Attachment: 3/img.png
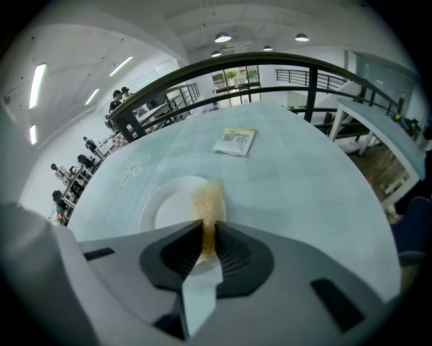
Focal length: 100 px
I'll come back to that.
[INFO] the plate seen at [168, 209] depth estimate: 0.171 meters.
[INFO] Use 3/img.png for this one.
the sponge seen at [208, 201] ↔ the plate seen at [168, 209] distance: 0.107 meters.
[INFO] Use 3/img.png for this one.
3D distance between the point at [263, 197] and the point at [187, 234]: 0.118 meters.
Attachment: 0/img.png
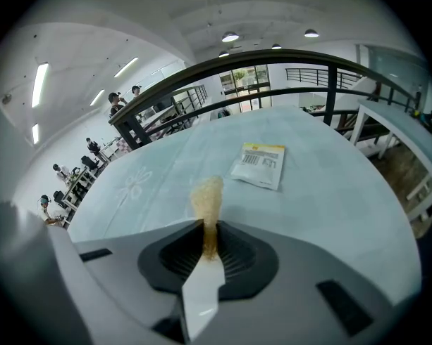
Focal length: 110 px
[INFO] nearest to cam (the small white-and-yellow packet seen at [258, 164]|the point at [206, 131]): The small white-and-yellow packet seen at [258, 164].
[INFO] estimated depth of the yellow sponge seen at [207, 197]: 0.103 meters.
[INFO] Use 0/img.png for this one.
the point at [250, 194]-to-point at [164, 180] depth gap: 0.087 meters.
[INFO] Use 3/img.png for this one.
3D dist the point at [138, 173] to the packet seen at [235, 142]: 0.304 meters.
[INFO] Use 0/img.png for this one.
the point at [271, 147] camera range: 0.212 meters.
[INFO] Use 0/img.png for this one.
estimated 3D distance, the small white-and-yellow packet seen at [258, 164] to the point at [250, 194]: 0.062 meters.
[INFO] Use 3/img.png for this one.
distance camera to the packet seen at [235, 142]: 0.239 meters.
